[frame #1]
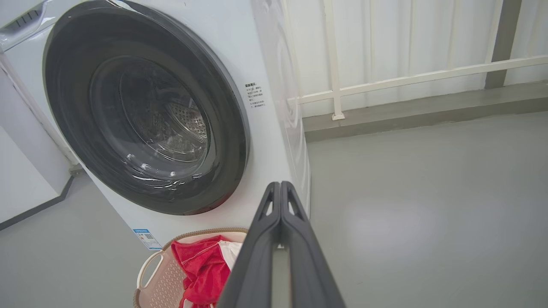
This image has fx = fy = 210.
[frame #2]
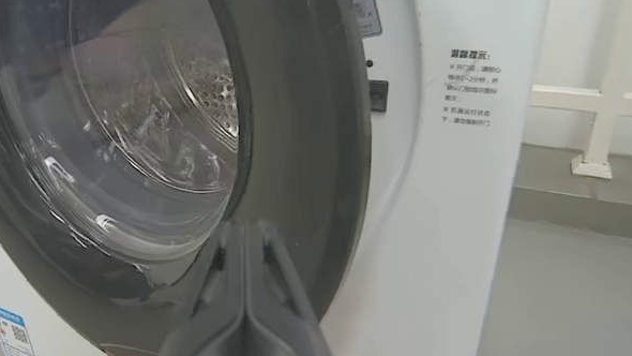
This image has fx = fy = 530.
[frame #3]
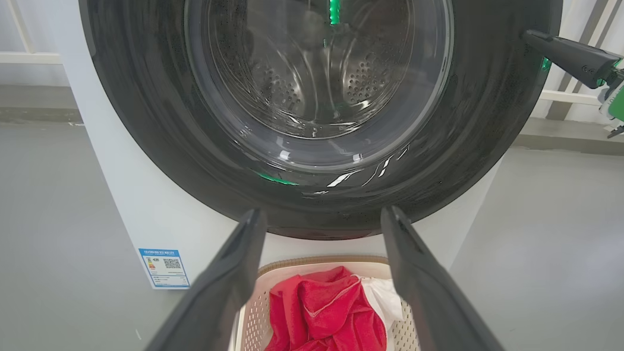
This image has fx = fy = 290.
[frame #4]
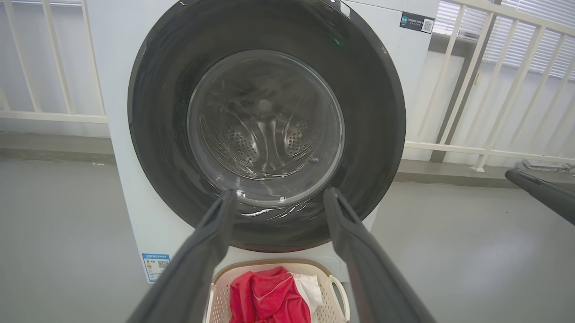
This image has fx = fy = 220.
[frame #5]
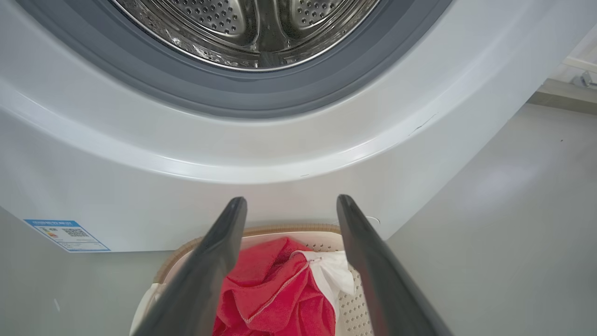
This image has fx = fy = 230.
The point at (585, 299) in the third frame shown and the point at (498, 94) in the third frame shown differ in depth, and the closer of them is the point at (498, 94) in the third frame shown.
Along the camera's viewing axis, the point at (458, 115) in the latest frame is 9 inches out.
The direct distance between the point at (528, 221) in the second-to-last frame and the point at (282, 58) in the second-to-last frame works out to 69 inches.
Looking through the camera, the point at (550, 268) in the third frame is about 28 inches away.
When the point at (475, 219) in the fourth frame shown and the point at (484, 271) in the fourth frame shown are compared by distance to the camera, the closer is the point at (484, 271) in the fourth frame shown.
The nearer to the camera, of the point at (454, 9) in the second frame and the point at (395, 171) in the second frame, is the point at (454, 9) in the second frame.
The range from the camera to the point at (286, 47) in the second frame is 11 inches.
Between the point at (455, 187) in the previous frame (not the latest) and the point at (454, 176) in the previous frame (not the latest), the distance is 4 inches.
